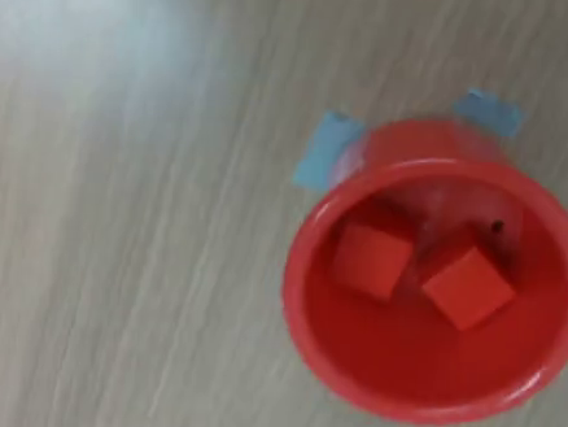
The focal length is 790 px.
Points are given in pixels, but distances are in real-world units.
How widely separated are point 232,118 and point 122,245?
74 millimetres

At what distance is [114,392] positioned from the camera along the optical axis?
365 millimetres

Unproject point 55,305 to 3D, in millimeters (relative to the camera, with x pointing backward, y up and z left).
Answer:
(-348, -40, 99)

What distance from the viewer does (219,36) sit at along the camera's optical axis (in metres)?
0.293

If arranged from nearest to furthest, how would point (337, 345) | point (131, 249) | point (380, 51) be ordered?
1. point (337, 345)
2. point (380, 51)
3. point (131, 249)

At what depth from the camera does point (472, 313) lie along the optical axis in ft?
0.971

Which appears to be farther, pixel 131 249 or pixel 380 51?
pixel 131 249

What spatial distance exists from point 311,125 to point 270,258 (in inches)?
2.40

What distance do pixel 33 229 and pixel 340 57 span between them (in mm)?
146

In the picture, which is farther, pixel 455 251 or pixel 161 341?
pixel 161 341

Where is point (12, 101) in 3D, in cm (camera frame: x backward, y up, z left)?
(-31.2, 4.3, 10.5)

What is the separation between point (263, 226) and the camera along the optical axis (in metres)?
0.323

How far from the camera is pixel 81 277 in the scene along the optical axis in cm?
34.1

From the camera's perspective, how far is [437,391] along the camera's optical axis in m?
0.266

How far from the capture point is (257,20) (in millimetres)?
289

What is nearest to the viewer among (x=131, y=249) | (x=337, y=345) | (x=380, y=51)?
(x=337, y=345)

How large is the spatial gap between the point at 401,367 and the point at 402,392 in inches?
0.49

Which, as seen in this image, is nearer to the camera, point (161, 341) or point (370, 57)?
point (370, 57)

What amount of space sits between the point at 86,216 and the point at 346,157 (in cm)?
11.3

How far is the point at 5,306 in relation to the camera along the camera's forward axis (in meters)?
0.351

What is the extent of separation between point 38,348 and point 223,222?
0.351 feet

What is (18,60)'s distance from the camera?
0.304m

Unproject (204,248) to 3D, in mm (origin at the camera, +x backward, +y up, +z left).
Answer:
(-330, -15, 33)
